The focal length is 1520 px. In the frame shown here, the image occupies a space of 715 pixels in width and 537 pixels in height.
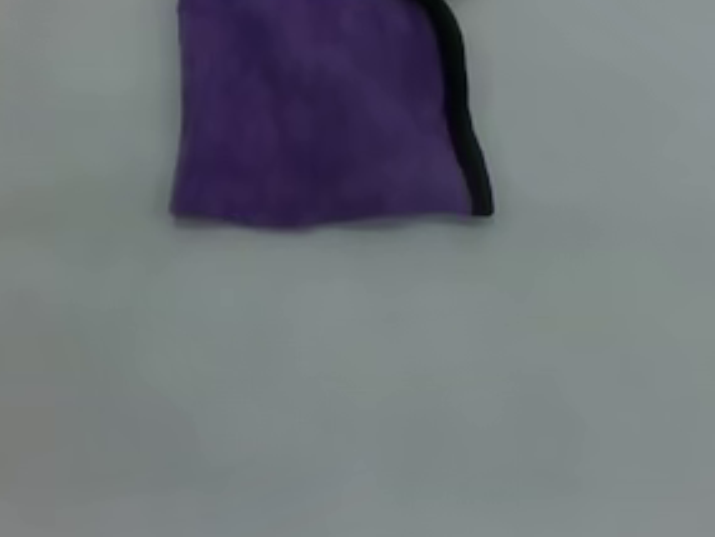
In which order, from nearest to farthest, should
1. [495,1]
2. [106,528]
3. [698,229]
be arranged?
[106,528] → [698,229] → [495,1]

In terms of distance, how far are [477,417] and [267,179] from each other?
4.68 inches

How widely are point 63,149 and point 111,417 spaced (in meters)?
0.112

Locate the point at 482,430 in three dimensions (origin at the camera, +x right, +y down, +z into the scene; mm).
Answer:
(42, 54, 509)

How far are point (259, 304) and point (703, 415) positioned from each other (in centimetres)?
15.6

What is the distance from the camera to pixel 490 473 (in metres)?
0.502

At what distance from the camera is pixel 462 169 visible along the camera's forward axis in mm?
551

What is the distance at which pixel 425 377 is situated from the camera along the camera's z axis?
0.519 m

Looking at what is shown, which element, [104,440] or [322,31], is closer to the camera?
[104,440]

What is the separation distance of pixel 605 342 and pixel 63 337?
187mm

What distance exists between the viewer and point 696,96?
58.2cm

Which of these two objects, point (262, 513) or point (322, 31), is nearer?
point (262, 513)

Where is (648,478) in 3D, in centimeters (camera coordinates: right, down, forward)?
(9.5, 6.9, 50.1)

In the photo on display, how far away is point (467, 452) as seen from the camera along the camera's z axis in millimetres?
505

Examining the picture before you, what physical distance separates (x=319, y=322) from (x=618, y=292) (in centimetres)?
10.6

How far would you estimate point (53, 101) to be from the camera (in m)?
0.577

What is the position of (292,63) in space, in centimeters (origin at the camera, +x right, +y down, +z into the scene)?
(-2.5, -7.7, 57.5)

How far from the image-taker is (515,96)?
1.906 ft

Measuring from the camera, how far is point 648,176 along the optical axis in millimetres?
562

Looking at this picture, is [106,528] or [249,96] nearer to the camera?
[106,528]

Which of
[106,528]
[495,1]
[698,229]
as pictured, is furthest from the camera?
[495,1]

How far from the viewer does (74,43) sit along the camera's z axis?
592 mm

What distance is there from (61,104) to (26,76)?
0.019 metres
